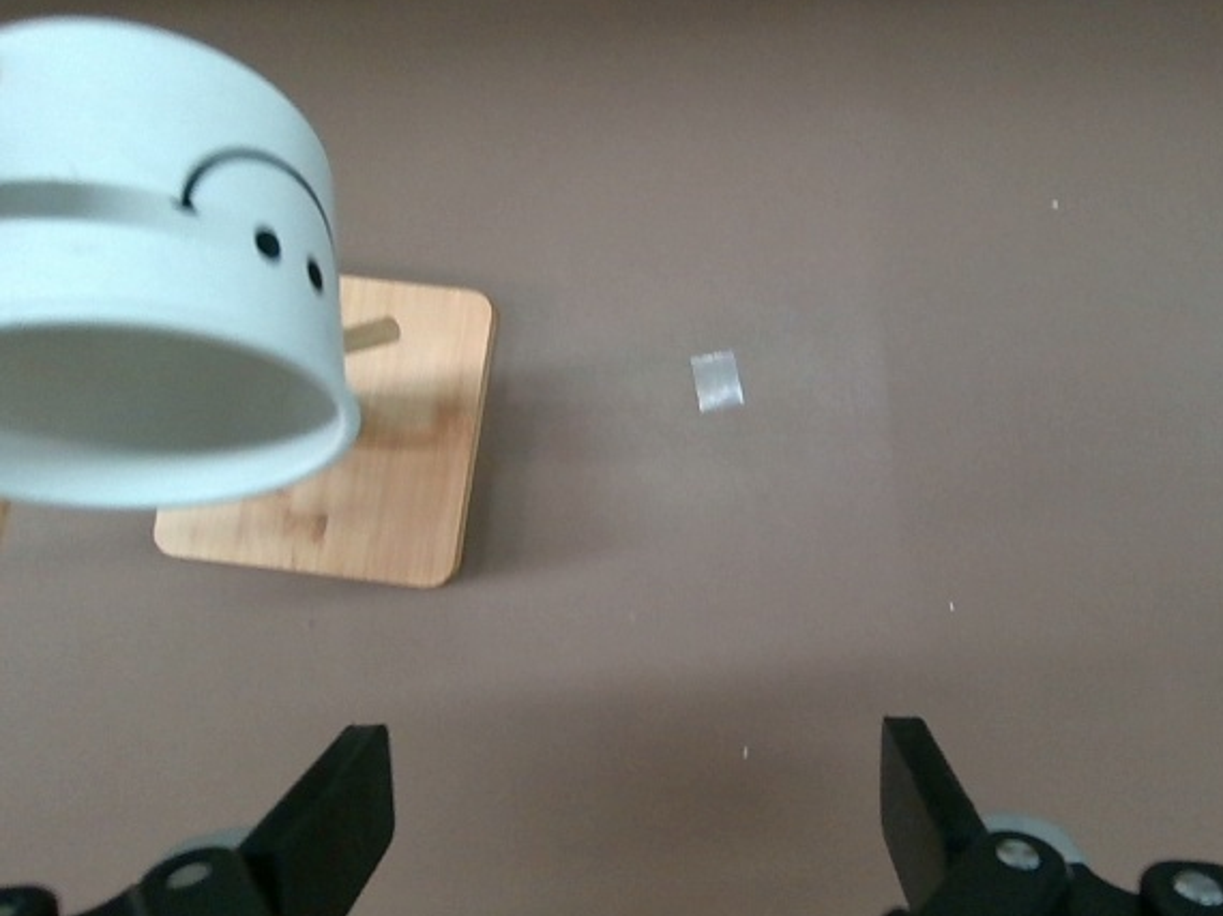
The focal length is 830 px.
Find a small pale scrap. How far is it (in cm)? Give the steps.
Pixel: (717, 380)
Endpoints: (712, 351), (722, 408)
Span in pixels = sqrt((722 - 712)^2 + (408 - 351)^2) = 58 px
Actual span ≈ 3.2 cm
Distance = focal length * actual span / span in pixels = 830 * 3.2 / 58 = 45.8 cm
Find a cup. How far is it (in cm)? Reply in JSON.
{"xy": [155, 309], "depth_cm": 16.0}
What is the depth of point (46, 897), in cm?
9.8
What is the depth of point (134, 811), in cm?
42.7
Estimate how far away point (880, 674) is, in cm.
43.6
